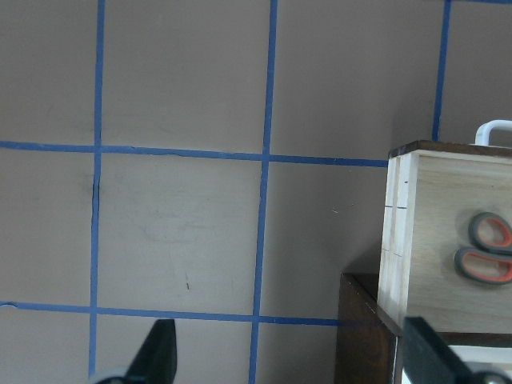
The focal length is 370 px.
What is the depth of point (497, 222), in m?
0.415
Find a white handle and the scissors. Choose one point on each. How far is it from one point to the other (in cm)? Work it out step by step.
White handle: at (497, 124), depth ~ 38.6 cm
Scissors: at (486, 263), depth ~ 41.9 cm
Difference in the image plane ~ 15.3 cm
Depth difference = 41.9 - 38.6 = 3.3 cm
Distance = sqrt(difference in the image plane**2 + depth difference**2) = sqrt(15.3**2 + 3.3**2) = 15.7 cm
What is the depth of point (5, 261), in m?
0.546
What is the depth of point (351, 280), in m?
0.508
